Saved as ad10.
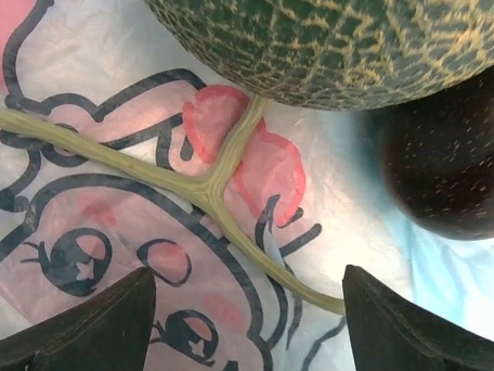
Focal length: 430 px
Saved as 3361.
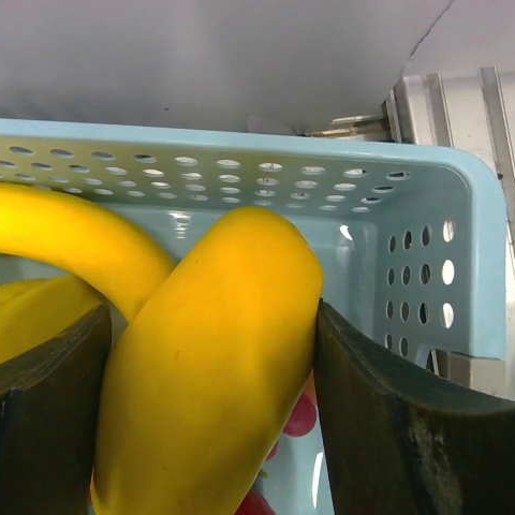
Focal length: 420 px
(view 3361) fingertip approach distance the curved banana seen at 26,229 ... 47mm
